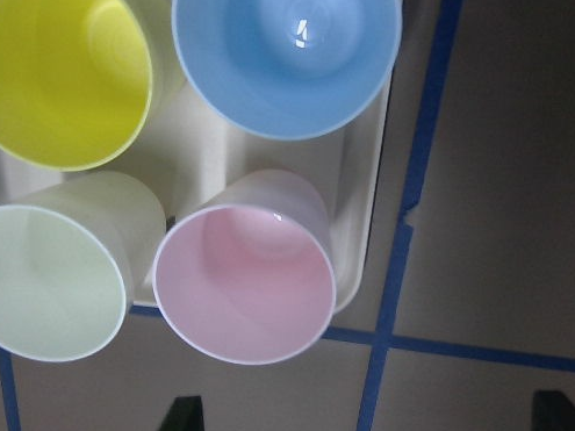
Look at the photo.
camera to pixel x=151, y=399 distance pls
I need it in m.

about 0.363 m

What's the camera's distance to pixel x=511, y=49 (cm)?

about 25.0 cm

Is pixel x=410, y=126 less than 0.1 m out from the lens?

no

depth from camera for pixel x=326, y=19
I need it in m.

about 0.248 m

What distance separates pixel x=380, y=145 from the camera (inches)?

about 10.7 in

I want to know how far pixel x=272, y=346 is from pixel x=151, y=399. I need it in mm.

about 170 mm

